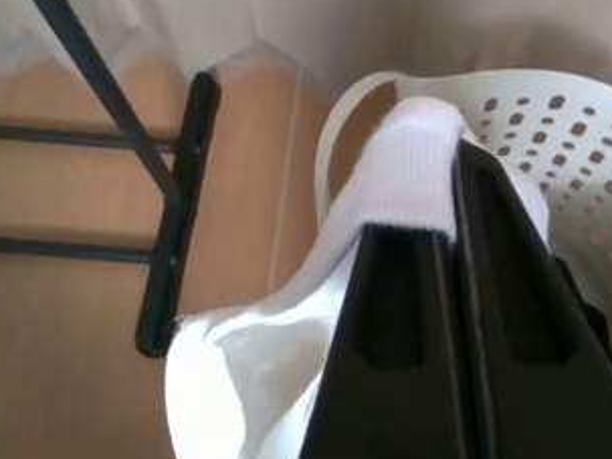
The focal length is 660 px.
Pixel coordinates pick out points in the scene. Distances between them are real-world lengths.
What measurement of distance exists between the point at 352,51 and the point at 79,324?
508mm

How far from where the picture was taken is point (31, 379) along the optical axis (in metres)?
0.88

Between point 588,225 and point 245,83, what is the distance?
0.54 metres

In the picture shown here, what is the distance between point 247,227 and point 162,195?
130 millimetres

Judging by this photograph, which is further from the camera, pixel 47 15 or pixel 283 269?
pixel 283 269

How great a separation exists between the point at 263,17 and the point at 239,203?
0.27 metres

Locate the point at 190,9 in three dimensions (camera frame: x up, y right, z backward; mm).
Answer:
(282, -146, -852)

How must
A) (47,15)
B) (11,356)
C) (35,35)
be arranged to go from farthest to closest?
(35,35) > (11,356) > (47,15)

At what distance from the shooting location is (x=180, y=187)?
916mm

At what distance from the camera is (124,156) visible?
0.97 m

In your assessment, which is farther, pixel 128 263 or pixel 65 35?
pixel 128 263

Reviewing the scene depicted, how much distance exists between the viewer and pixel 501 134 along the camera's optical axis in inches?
27.69

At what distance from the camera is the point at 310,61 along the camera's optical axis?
3.077 feet

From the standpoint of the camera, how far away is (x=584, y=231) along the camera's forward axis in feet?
2.63

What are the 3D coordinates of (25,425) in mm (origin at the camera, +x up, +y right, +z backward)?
(-235, -335, -858)

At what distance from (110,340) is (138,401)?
0.09 metres

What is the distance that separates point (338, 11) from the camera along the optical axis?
2.670 feet

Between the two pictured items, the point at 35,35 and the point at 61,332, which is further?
the point at 35,35

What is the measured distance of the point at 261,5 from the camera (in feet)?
3.00

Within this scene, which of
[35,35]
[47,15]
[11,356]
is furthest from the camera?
[35,35]

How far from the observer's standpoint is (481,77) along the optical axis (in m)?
0.61

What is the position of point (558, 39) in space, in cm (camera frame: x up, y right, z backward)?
(25.8, 34.2, -85.1)

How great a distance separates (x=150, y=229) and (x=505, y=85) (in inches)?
20.76
